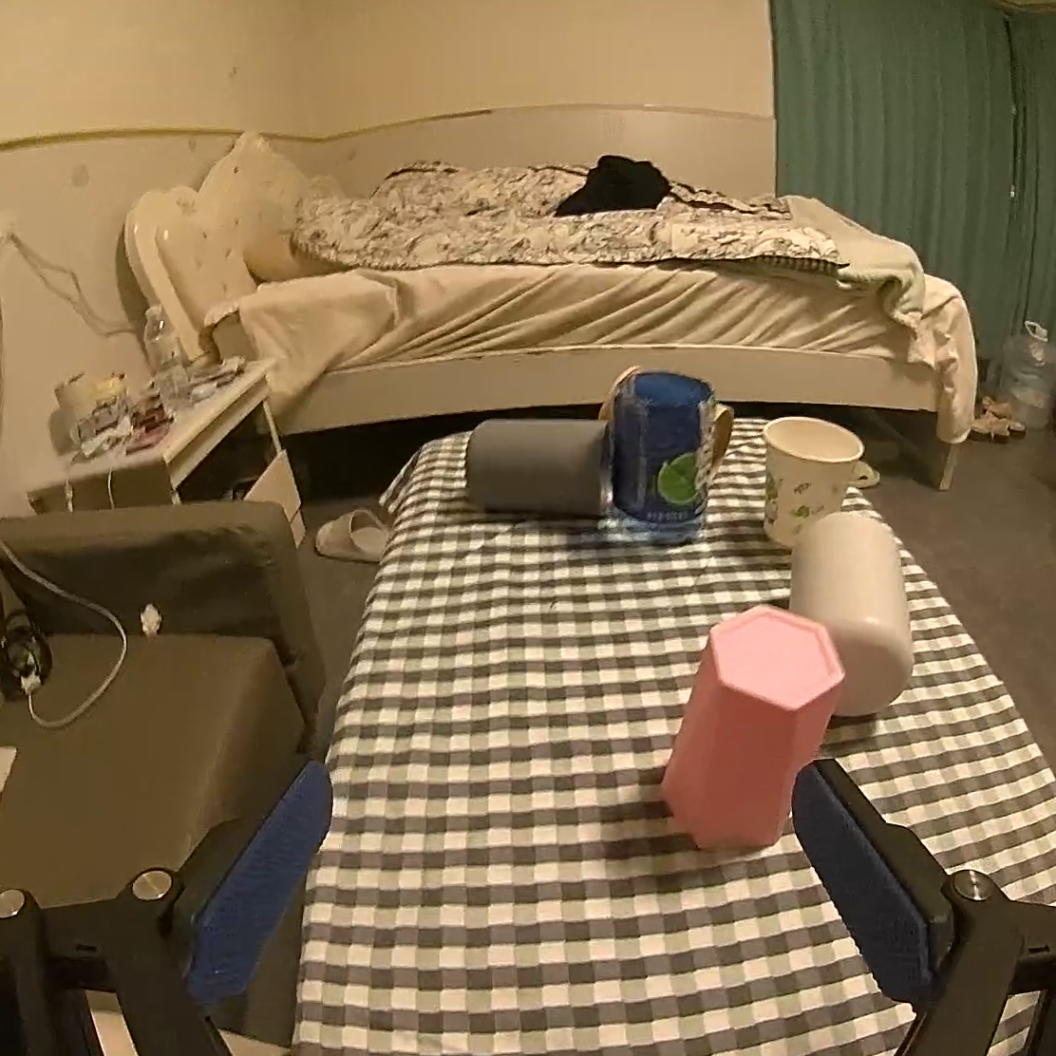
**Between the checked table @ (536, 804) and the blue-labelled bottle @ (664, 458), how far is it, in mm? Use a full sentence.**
Going straight from the blue-labelled bottle @ (664, 458) to the checked table @ (536, 804) covers 230 mm.

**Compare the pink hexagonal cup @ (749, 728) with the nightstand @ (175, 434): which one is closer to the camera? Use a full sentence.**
The nearer to the camera, of the pink hexagonal cup @ (749, 728) and the nightstand @ (175, 434), is the pink hexagonal cup.

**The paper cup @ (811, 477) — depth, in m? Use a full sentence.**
The estimated depth of the paper cup @ (811, 477) from the camera is 0.356 m.

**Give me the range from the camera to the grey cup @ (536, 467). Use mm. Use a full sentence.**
The distance between the lens and the grey cup @ (536, 467) is 410 mm.

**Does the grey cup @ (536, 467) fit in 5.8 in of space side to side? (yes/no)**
yes

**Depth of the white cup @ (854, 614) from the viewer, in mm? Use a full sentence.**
The distance between the lens and the white cup @ (854, 614) is 259 mm.

